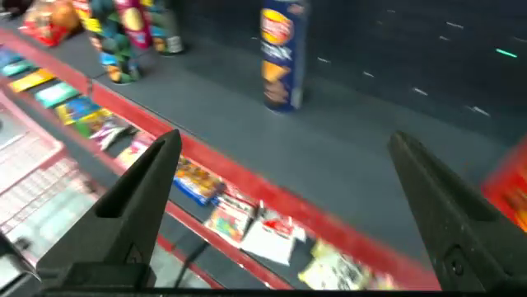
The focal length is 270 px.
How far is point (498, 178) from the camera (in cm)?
37.1
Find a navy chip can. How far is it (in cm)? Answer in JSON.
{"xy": [284, 12], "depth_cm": 35.8}
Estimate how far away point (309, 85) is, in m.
0.561
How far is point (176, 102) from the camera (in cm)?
52.1
